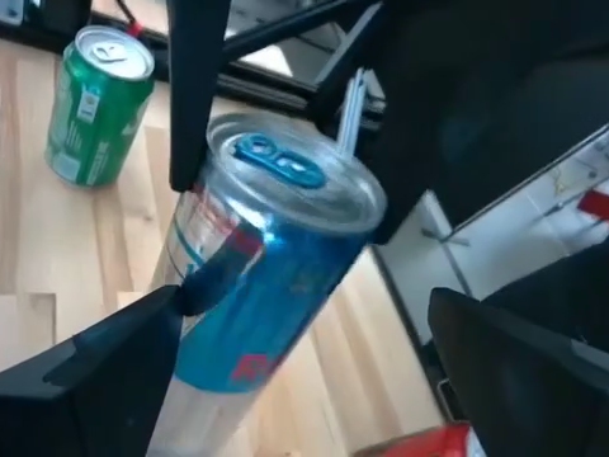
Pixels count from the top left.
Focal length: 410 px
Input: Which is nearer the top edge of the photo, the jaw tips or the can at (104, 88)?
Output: The can at (104, 88) is nearer the top of the photo than the jaw tips.
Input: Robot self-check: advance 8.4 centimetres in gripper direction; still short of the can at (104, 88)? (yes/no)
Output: Yes.
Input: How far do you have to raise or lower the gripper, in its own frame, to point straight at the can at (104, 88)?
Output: Shift 5.3 centimetres up.
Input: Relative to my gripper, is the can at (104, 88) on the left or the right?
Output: The can at (104, 88)? left.
